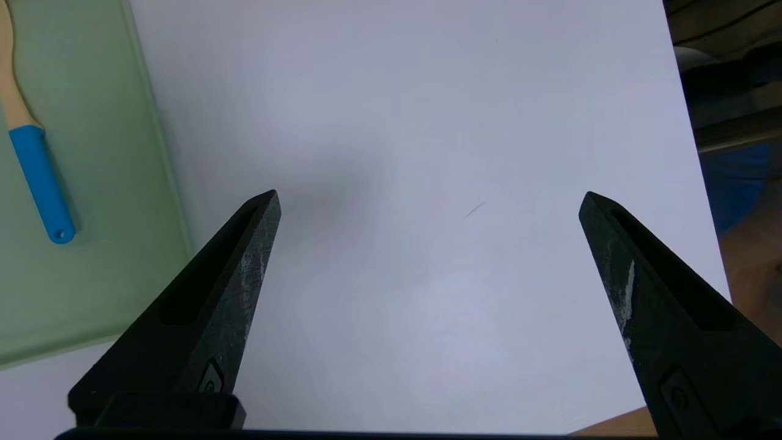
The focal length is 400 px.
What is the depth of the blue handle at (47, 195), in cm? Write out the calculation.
Physical size ≈ 7.8 cm
Edge pixels: (24, 126), (63, 243)
Size in pixels = √((63 − 24)² + (243 − 126)²) = 123 px
Distance = focal length × physical size ÷ size in pixels = 400 × 7.8 ÷ 123 = 25.4 cm
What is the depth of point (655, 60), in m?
0.325
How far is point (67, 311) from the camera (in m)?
0.259
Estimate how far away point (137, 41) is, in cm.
26.7
